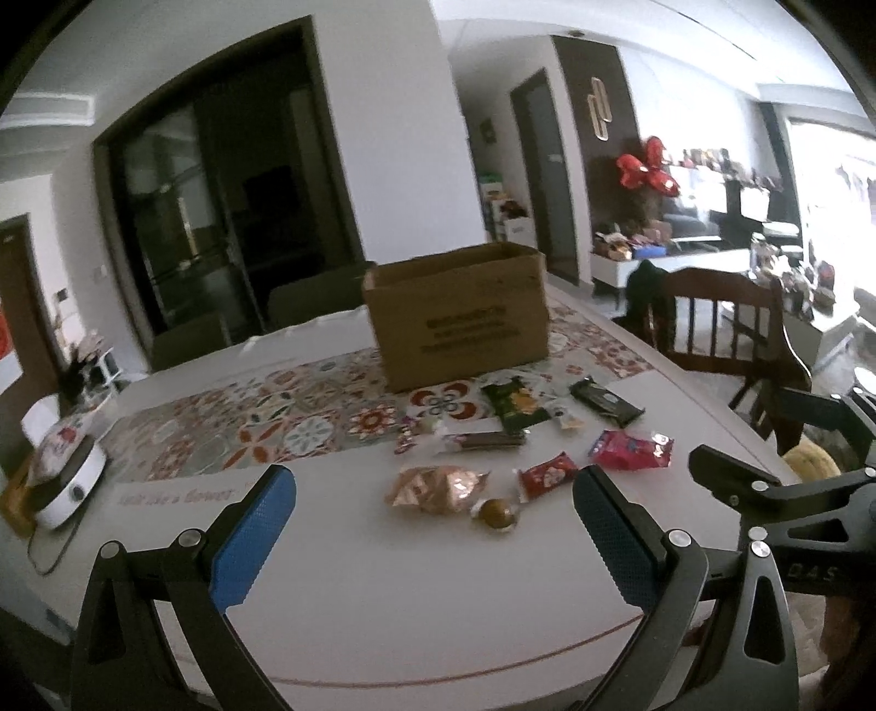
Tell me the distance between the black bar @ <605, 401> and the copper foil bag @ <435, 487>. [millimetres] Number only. 213
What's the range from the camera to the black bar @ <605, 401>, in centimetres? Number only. 34
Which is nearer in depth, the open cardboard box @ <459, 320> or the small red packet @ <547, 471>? small red packet
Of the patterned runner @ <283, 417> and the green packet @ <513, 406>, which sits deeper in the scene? patterned runner
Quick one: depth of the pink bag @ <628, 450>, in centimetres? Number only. 26
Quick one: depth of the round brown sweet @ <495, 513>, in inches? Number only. 10
